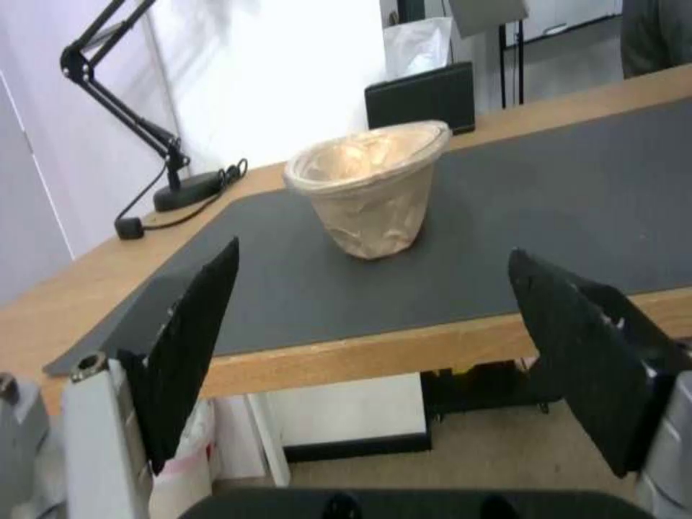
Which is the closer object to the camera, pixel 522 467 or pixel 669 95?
pixel 669 95

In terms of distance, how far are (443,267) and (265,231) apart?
10.08 inches

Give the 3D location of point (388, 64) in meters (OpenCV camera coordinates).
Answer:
(0.082, -0.284, 0.666)

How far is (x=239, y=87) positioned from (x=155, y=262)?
1.587ft

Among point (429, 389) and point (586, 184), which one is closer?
point (586, 184)

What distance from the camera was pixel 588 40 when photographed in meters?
2.33

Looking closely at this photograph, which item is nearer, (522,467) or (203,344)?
(203,344)

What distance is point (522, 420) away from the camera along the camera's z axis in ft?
3.90

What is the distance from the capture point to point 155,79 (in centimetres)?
81.8

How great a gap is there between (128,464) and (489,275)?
24.8 cm

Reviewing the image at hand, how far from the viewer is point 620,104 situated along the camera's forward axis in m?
0.55

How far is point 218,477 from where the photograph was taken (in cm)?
120.3

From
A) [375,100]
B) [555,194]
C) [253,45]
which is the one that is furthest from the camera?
[253,45]

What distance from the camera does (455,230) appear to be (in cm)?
33.2

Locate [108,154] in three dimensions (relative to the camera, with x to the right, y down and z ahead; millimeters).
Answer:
(-606, -209, 888)

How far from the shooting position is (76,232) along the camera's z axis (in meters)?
0.96

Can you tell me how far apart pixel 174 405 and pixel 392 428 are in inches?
44.80

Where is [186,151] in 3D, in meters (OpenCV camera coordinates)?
(-0.406, -0.214, 0.891)

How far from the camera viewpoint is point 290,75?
2.623 feet

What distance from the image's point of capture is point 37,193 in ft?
2.98

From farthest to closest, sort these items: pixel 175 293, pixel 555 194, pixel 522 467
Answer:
pixel 522 467 → pixel 555 194 → pixel 175 293

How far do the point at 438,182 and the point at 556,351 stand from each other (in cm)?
36.8

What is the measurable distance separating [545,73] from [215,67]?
242.5 cm
